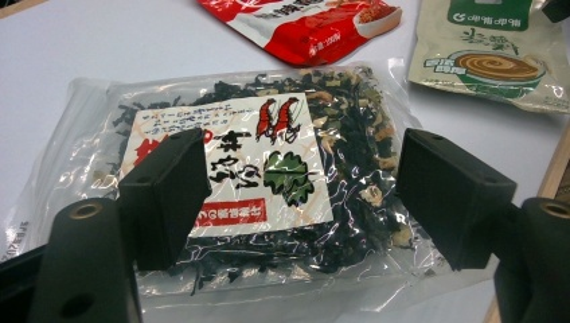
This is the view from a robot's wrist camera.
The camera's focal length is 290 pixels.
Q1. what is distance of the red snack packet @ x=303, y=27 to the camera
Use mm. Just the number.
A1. 265

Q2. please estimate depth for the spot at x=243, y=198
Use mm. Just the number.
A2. 162

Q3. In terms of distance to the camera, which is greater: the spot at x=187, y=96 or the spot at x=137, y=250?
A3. spot at x=187, y=96

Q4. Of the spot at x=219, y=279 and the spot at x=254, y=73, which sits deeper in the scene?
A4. spot at x=254, y=73

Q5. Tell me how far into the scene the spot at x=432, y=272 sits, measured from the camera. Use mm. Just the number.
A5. 144

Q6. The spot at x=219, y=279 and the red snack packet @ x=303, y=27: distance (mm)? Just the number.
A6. 223

